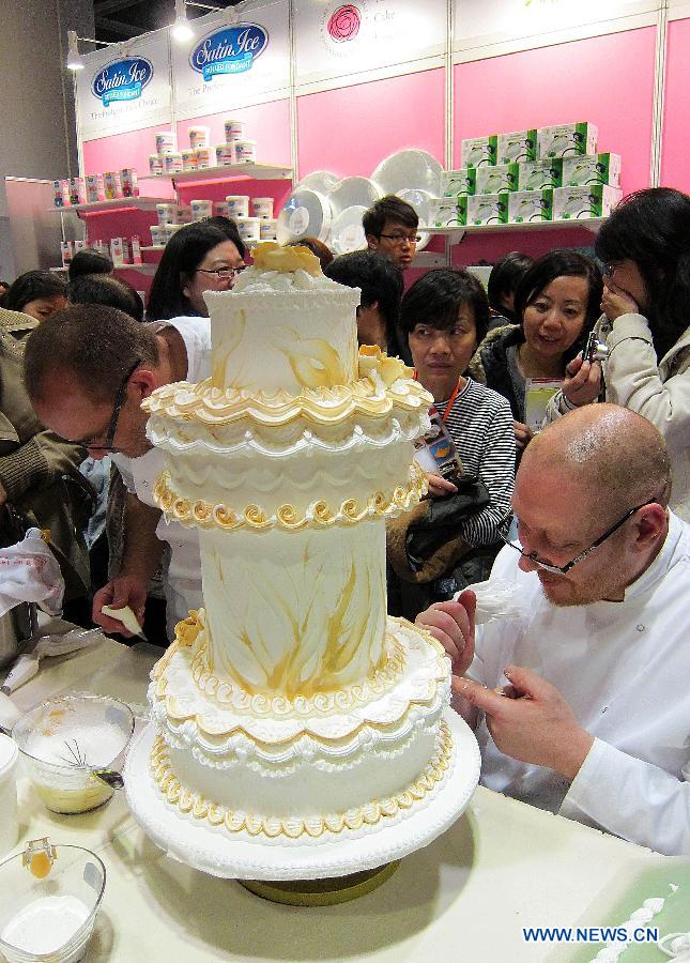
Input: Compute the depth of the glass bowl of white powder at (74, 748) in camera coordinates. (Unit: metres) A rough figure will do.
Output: 1.7 m
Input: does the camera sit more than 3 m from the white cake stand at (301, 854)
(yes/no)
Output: no
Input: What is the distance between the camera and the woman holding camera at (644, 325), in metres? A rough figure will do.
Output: 2.4 m
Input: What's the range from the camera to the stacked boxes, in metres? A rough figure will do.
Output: 3.8 m
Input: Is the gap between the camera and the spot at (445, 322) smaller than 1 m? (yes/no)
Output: no
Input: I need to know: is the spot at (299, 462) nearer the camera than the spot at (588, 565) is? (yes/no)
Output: yes
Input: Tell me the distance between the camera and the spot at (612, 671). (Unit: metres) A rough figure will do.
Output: 1.8 m
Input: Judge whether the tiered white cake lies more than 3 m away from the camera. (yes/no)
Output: no
